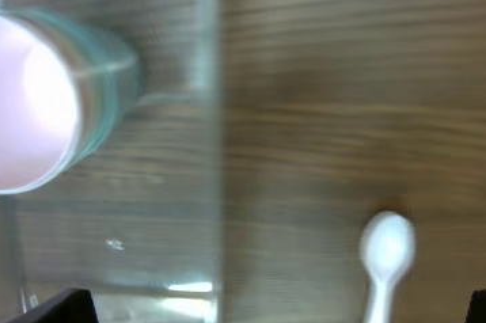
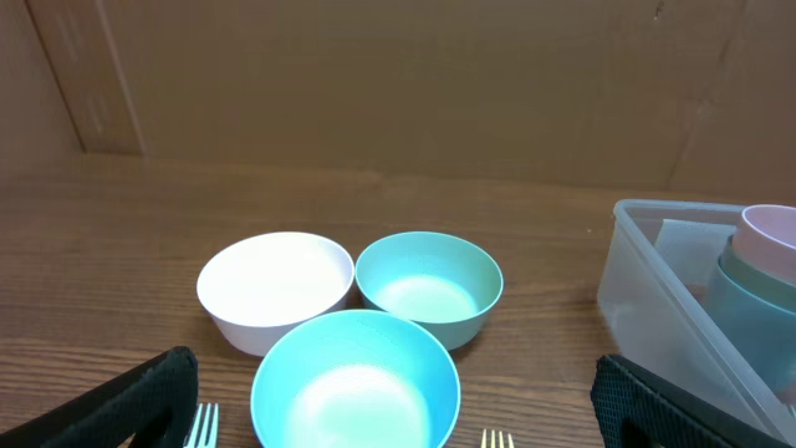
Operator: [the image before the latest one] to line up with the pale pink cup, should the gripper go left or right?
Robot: Left.
